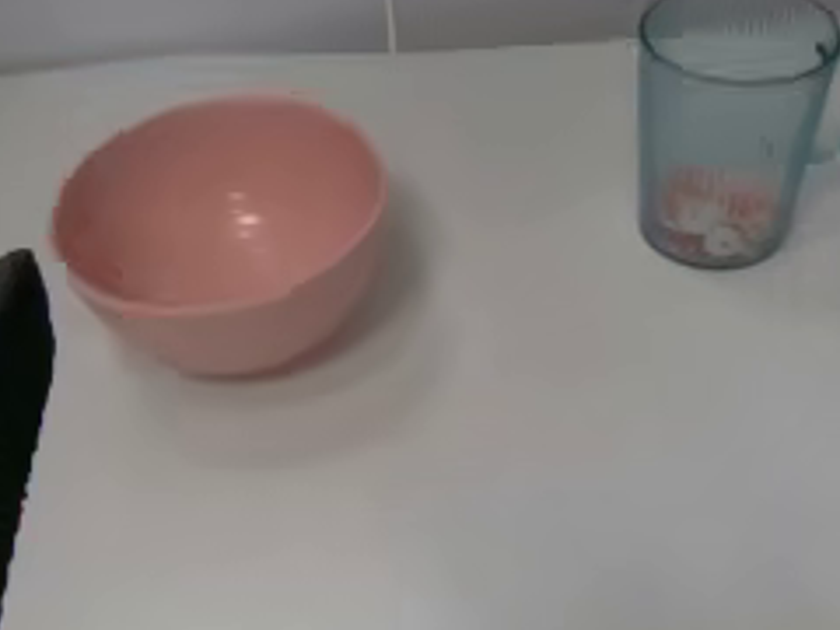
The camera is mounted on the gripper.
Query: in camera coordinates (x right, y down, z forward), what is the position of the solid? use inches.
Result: (6.0, -1.9, 20.1)
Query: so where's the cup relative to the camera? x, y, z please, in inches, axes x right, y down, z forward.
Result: (5.8, -3.4, 18.5)
